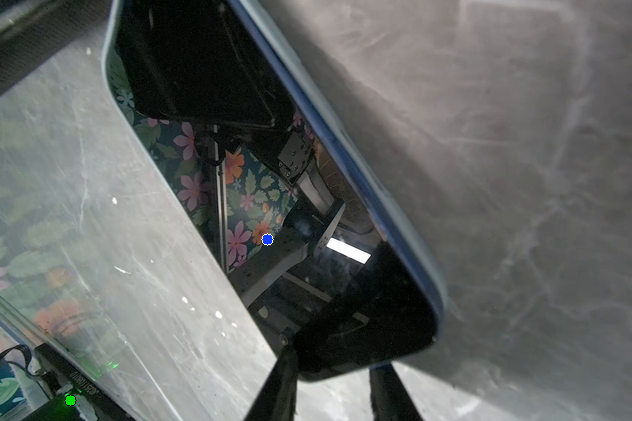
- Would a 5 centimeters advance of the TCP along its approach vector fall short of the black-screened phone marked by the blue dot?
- no
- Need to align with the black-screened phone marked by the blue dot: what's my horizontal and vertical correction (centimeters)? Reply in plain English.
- The end effector points straight at the black-screened phone marked by the blue dot after shifting 2.5 centimeters to the left and 3.1 centimeters up.
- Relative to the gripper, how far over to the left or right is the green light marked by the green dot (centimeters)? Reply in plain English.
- The side-to-side move that centers the gripper on the green light marked by the green dot is 27.7 centimeters to the left.
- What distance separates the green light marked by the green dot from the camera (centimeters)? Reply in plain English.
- Looking through the camera, the green light marked by the green dot is about 26.8 centimeters away.
